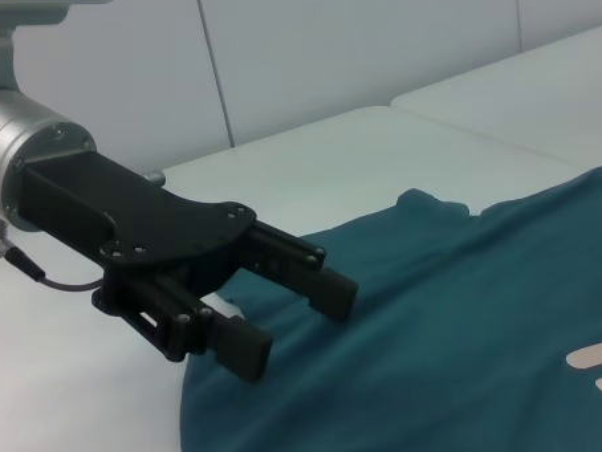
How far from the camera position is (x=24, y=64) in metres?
0.801

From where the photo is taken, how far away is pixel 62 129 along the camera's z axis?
1.247 ft

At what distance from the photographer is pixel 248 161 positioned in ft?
2.710

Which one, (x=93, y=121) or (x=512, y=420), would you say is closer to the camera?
(x=512, y=420)

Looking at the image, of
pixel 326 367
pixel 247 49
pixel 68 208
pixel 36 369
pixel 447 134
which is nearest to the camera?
pixel 68 208

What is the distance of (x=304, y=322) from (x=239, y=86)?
1.511 ft

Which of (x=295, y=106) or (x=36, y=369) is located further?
(x=295, y=106)

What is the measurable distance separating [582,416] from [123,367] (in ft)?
0.895

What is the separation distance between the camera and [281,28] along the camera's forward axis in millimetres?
889

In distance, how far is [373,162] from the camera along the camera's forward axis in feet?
2.448

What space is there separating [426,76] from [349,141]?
213 millimetres

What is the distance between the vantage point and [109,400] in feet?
1.552

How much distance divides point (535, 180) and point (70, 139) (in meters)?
0.385

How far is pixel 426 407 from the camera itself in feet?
1.318

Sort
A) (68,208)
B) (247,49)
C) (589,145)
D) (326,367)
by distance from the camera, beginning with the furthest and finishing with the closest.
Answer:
1. (247,49)
2. (589,145)
3. (326,367)
4. (68,208)

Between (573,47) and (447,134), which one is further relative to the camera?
(573,47)

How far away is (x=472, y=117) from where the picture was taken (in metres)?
0.806

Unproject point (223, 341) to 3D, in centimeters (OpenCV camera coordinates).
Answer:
(-3.0, 4.5, 31.7)

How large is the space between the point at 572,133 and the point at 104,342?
44.1 centimetres

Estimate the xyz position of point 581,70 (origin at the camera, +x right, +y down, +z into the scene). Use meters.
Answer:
(0.306, -0.170, 0.877)

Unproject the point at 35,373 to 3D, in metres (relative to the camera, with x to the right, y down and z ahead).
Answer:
(-0.169, 0.094, 0.519)

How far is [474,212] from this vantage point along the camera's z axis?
0.601 metres

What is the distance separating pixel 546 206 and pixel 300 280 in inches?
10.82
